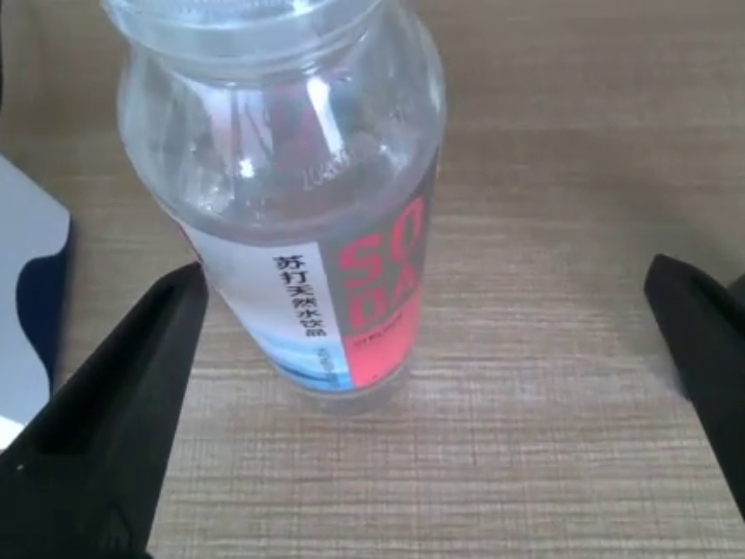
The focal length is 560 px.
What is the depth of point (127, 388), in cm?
8.4
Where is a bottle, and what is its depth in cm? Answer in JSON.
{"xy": [297, 208], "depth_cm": 8.7}
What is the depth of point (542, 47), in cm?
30.8
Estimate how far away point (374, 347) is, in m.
0.149
